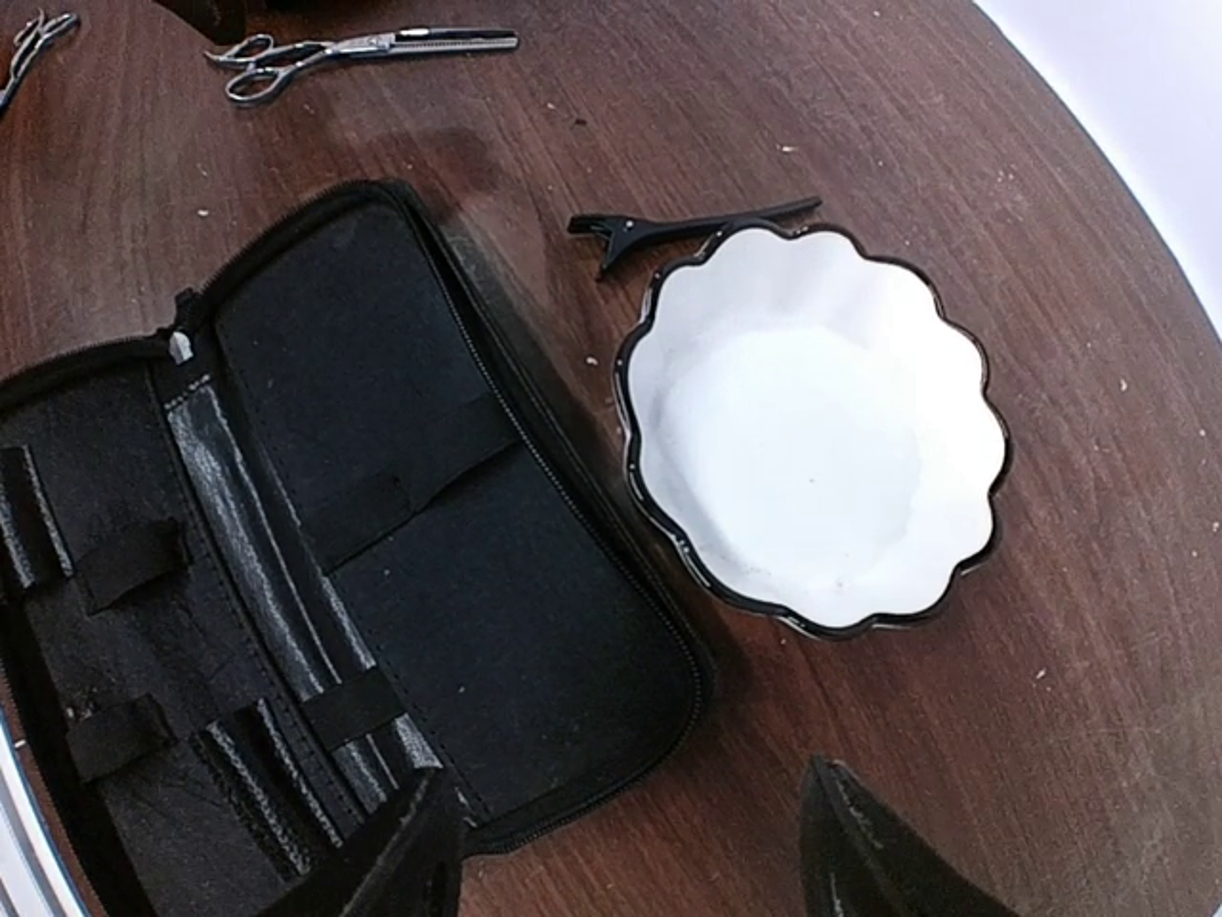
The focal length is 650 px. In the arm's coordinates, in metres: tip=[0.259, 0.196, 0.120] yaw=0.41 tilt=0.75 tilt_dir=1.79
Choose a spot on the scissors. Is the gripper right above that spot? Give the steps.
Scissors: pixel (270, 65)
Where the gripper would land: (573, 736)
Offset right in the image: about -0.160 m
Offset up in the image: about 0.289 m
Image right, in the arm's axes = (cos(yaw), sin(yaw)) = (cos(0.41), sin(0.41)) = (0.917, 0.399)
Image up, in the arm's axes = (-sin(yaw), cos(yaw)) = (-0.399, 0.917)
Move = offset right * image right + offset up * image up = -0.160 * (0.917, 0.399) + 0.289 * (-0.399, 0.917) = (-0.262, 0.201) m
Target = tip + move = (0.259, 0.196) + (-0.262, 0.201) = (-0.003, 0.397) m
Length of the move = sqrt((-0.262)^2 + 0.201^2) = 0.330 m
Lined up (within 0.02 m)? 0.330 >= 0.02, so no
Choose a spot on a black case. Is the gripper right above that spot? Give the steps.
Black case: pixel (333, 610)
Where the gripper would land: (573, 736)
Offset right in the image: about -0.076 m
Offset up in the image: about 0.036 m
Image right, in the arm's axes = (cos(yaw), sin(yaw)) = (cos(0.41), sin(0.41)) = (0.917, 0.399)
Image up, in the arm's axes = (-sin(yaw), cos(yaw)) = (-0.399, 0.917)
Move = offset right * image right + offset up * image up = -0.076 * (0.917, 0.399) + 0.036 * (-0.399, 0.917) = (-0.084, 0.003) m
Target = tip + move = (0.259, 0.196) + (-0.084, 0.003) = (0.175, 0.199) m
Length of the move = sqrt((-0.084)^2 + 0.003^2) = 0.084 m
Lined up (within 0.02 m)? 0.084 >= 0.02, so no
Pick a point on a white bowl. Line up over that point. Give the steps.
White bowl: pixel (821, 447)
Where the gripper would land: (573, 736)
Offset right in the image: about 0.088 m
Offset up in the image: about 0.096 m
Image right, in the arm's axes = (cos(yaw), sin(yaw)) = (cos(0.41), sin(0.41)) = (0.917, 0.399)
Image up, in the arm's axes = (-sin(yaw), cos(yaw)) = (-0.399, 0.917)
Move = offset right * image right + offset up * image up = 0.088 * (0.917, 0.399) + 0.096 * (-0.399, 0.917) = (0.042, 0.123) m
Target = tip + move = (0.259, 0.196) + (0.042, 0.123) = (0.301, 0.319) m
Length of the move = sqrt(0.042^2 + 0.123^2) = 0.130 m
Lined up already (within 0.02 m)? 0.130 >= 0.02, so no
